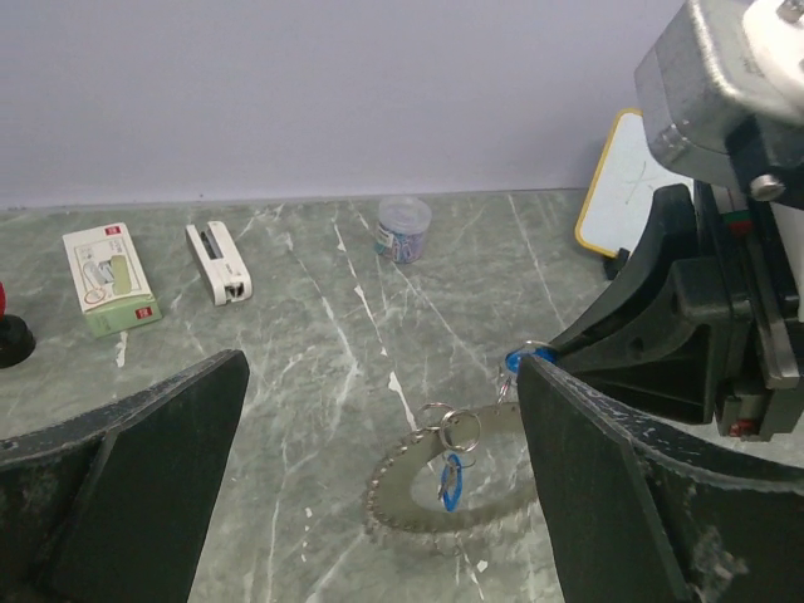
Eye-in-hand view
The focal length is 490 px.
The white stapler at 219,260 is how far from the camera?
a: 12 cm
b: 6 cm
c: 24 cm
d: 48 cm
d
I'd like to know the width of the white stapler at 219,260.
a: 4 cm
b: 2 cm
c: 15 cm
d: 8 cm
a
